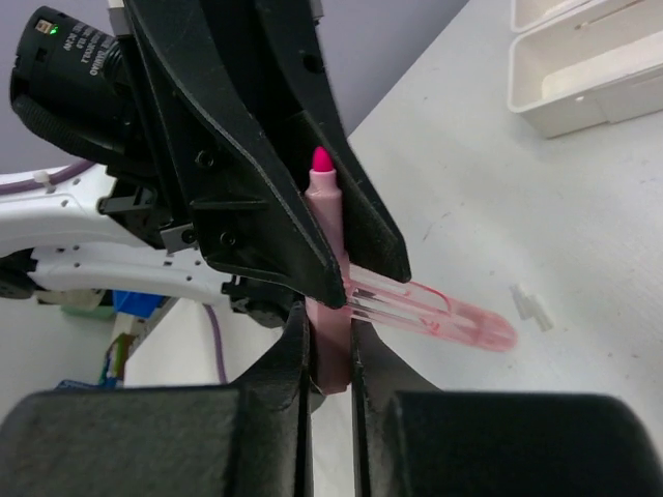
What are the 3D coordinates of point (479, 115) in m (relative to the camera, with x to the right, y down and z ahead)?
(0.165, -0.165, 0.481)

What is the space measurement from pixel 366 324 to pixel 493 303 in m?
0.300

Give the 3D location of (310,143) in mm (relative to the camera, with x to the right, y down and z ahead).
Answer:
(-9, -33, 121)

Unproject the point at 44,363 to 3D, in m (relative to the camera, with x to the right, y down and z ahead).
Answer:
(-1.666, 0.615, 2.268)

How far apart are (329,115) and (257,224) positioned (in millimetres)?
39

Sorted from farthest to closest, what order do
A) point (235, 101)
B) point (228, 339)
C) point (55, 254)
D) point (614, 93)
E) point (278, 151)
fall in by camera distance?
point (228, 339)
point (55, 254)
point (614, 93)
point (278, 151)
point (235, 101)

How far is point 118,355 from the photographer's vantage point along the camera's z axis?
7.648ft

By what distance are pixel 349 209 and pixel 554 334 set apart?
0.979 ft

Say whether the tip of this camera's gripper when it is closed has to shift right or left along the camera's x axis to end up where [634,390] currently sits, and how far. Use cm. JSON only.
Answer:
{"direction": "right", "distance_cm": 21.2}

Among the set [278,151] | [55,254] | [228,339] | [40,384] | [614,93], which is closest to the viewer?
[278,151]

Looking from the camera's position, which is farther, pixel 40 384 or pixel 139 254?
pixel 40 384

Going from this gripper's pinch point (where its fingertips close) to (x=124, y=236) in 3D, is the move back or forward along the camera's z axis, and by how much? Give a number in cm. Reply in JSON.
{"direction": "forward", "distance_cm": 15.9}

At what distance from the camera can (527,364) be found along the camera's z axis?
34.3cm

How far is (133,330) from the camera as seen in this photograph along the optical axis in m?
2.510

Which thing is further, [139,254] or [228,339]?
[228,339]

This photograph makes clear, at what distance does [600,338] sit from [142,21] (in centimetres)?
35.3

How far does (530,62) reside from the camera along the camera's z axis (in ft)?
1.350

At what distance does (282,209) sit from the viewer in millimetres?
102

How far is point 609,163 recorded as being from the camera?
35.7 cm

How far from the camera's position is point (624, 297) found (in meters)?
0.313

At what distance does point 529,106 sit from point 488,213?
0.110 m

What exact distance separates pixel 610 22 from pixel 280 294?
1.335 feet

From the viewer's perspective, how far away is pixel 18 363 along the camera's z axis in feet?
7.105

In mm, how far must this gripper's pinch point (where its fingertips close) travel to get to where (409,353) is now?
300

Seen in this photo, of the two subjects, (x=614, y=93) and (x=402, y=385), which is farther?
(x=614, y=93)

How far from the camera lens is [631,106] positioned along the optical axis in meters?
0.343

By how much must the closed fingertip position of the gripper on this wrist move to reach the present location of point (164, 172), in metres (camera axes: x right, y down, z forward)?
(-0.065, -0.049, 0.005)
